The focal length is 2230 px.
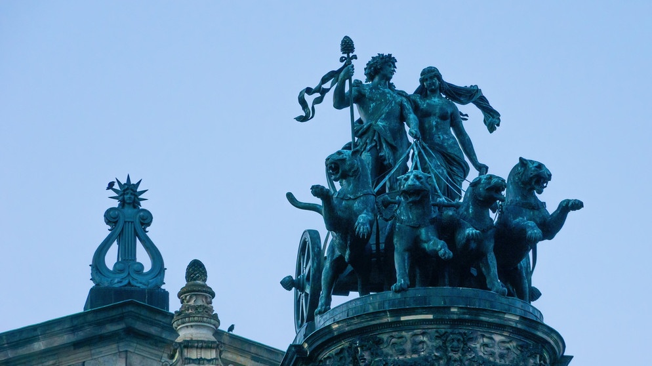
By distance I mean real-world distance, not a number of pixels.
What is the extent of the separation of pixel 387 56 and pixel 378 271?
4.98 meters

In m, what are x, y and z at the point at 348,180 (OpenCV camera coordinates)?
(0.35, -0.04, 34.06)

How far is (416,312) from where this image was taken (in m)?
32.6

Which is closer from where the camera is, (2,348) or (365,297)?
(365,297)

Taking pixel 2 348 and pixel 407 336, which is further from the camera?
pixel 2 348

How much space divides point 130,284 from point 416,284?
42.0 ft

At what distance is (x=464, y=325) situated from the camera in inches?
1282

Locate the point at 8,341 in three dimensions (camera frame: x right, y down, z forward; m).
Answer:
(-6.09, 3.04, 42.72)

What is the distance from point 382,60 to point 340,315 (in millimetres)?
5885

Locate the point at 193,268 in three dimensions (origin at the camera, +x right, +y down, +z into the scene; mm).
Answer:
(-2211, 1432, 37281)

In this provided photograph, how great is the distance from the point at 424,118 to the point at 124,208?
10653 mm

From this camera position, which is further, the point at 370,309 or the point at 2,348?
the point at 2,348

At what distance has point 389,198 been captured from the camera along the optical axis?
34.9 m

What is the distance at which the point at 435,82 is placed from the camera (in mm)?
37469

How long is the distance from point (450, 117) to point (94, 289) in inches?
412

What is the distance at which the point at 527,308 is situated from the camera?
33.2 meters

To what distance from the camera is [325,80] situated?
37.4 meters

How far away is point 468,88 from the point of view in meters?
37.8

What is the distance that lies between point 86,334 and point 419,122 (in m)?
9.52

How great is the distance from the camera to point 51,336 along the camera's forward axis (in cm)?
4300

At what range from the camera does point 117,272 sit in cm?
4516
